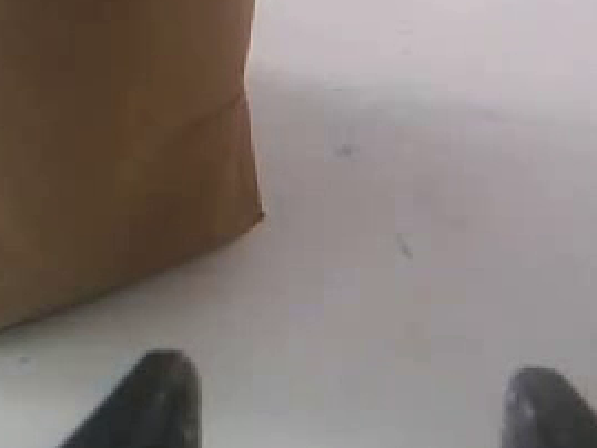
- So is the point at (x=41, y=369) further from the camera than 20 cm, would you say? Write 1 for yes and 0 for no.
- 1
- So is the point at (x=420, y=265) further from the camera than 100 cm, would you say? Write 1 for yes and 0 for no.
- 0
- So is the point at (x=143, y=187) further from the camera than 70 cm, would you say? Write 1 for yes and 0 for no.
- 0
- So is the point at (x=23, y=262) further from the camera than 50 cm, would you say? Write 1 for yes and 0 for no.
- 0
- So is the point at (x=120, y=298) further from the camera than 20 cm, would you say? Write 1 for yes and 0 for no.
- 1
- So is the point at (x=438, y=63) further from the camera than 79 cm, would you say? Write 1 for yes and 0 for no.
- 0
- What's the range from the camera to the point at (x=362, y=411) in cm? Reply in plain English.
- The point at (x=362, y=411) lies at roughly 35.3 cm from the camera.
